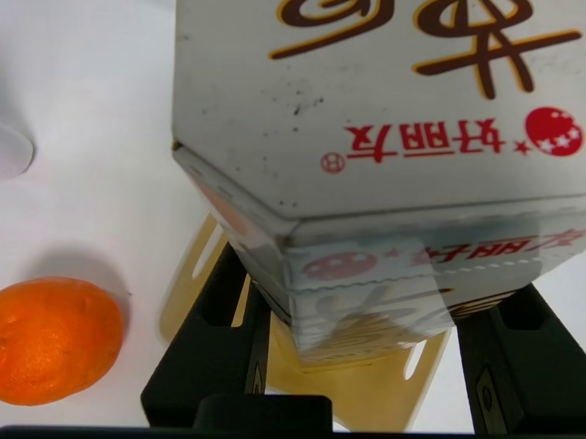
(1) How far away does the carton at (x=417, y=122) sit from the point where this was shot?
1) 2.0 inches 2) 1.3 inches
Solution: 1
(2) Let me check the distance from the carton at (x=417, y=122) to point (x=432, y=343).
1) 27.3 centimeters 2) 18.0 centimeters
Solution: 1
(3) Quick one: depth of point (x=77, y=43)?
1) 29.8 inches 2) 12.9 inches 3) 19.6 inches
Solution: 2
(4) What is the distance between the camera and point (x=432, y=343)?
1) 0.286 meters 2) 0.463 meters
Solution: 1
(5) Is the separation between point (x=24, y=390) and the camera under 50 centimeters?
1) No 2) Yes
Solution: 2
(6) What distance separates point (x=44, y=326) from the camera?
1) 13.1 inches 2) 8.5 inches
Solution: 2
